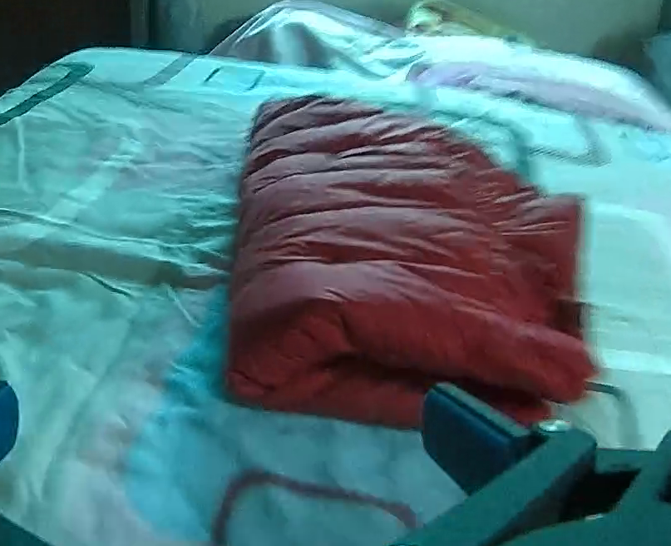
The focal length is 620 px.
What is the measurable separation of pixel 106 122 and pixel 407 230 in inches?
15.80

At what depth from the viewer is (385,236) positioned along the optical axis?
378 millimetres

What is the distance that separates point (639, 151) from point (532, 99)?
0.198 m

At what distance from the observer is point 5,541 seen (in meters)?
0.061

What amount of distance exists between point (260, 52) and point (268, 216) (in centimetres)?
89.0

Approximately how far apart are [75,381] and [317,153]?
0.262m

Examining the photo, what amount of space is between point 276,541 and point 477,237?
0.226 metres

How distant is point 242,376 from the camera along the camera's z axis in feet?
1.117

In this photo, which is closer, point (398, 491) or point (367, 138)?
point (398, 491)

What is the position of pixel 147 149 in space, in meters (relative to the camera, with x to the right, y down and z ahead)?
(-0.187, -0.124, 0.588)

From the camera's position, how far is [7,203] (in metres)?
0.486

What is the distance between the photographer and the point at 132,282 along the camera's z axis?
0.425 meters

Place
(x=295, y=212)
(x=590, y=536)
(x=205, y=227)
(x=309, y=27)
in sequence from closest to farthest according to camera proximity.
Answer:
(x=590, y=536) → (x=295, y=212) → (x=205, y=227) → (x=309, y=27)

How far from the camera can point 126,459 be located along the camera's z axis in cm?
30.9

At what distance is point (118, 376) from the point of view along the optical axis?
1.164 ft

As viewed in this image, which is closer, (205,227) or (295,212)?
(295,212)

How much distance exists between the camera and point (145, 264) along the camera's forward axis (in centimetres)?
44.2

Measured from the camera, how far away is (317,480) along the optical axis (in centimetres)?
32.1

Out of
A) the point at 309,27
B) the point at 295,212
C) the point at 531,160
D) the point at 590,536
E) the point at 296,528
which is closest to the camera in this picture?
the point at 590,536

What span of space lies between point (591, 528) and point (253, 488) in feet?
0.869

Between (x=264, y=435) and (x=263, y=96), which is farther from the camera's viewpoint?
(x=263, y=96)

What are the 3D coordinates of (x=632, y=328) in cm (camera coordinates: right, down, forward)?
(25.5, 4.9, 48.1)

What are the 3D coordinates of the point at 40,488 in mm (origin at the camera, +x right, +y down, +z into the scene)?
(-150, 116, 282)
